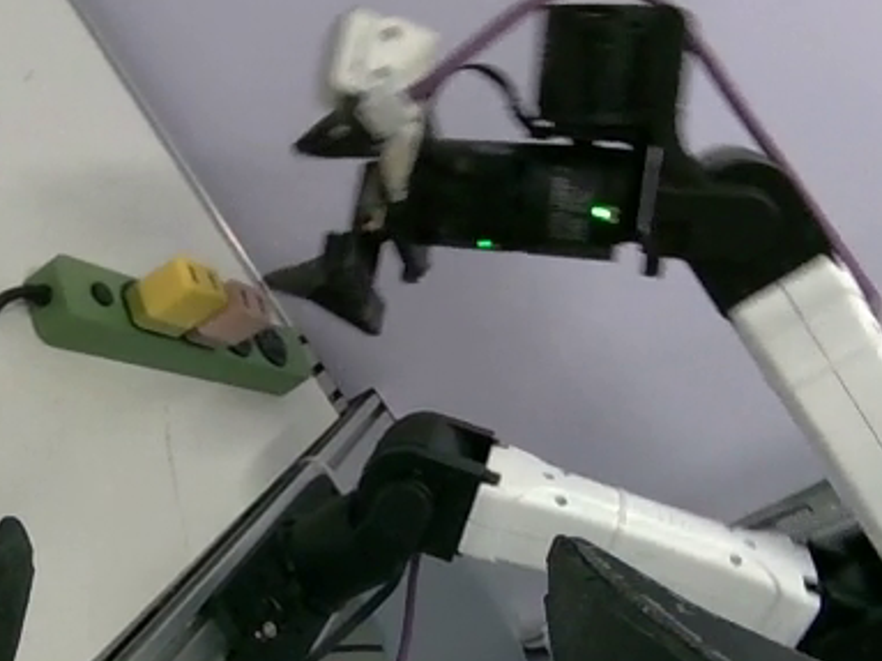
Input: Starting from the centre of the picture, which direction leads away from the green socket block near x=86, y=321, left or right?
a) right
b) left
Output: a)
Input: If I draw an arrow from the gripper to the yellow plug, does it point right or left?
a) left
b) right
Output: a)
